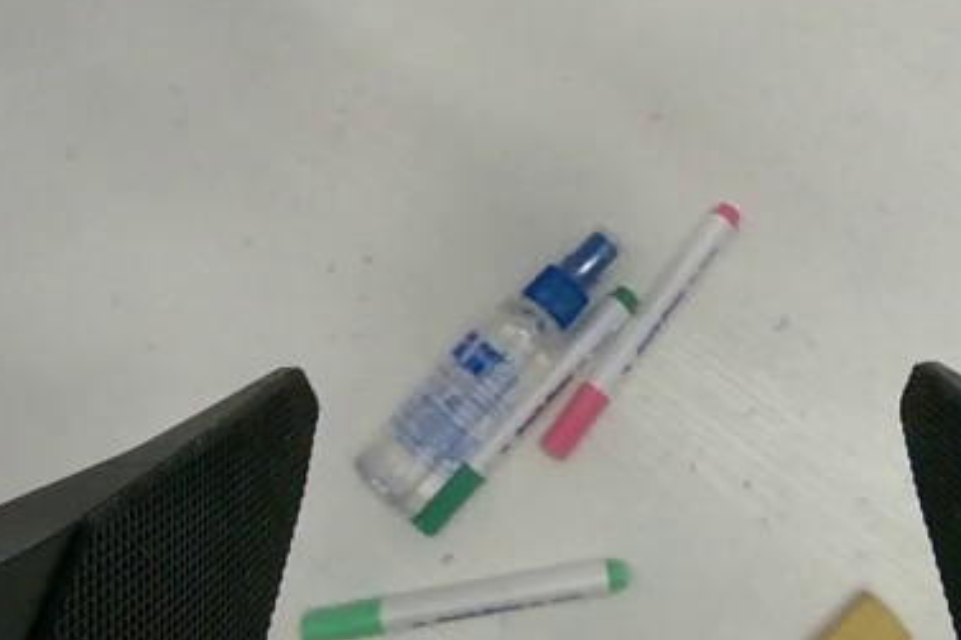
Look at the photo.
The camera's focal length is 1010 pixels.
[request] In order to align with the tan eraser at pixel (x=860, y=638), should the arm translate left or right?
[reply] right
[request] Which way is the green marker at pixel (x=465, y=597) from the fingertips, left or right, and how far?
[reply] left 6 cm
[request] What is the forward (approach-axis) distance from the jaw tips to the blue-capped bottle at pixel (x=485, y=381)?
[reply] 12 cm
[request] In this picture, the blue-capped bottle at pixel (x=485, y=381) is left of the gripper or right?
[reply] left
